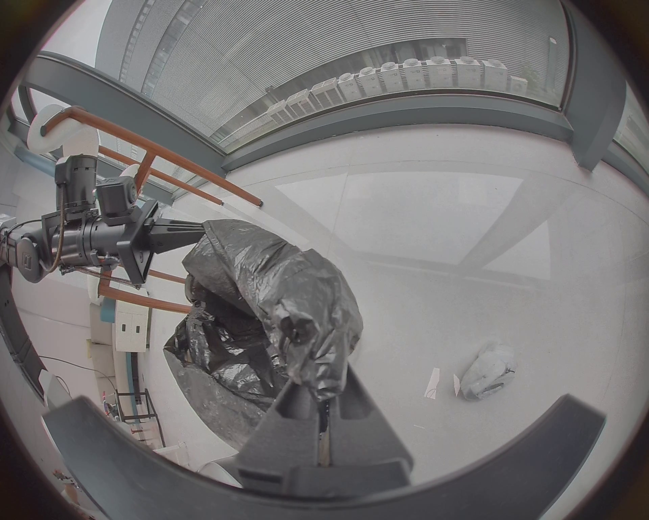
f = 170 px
Depth estimate for the surface at column 333, row 145, please. Answer in inches. Return JSON. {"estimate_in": 19.4}
What is the distance between the surface at column 174, row 321 and the surface at column 294, row 169, measured point to point in inches? Return JSON. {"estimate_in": 41.7}
Between the surface at column 174, row 321 and the surface at column 392, row 186, which is nearer the lens? Return JSON. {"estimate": "surface at column 392, row 186"}
How far away from the viewer does the surface at column 378, row 368 sit in inches? Return JSON. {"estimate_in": 11.5}
Tell me the distance from the viewpoint to the surface at column 209, row 213. Answer in inches. Return JSON. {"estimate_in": 32.7}
What distance is the surface at column 343, row 144 from the camera at in inches? Return JSON. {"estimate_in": 18.6}
Can you tell how far the surface at column 294, row 169 is from the camera in inches? Return JSON. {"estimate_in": 21.8}
Could you tell me how far apart the surface at column 392, row 186 and the surface at column 378, row 368 really are in inches? Return JSON. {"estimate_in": 15.1}
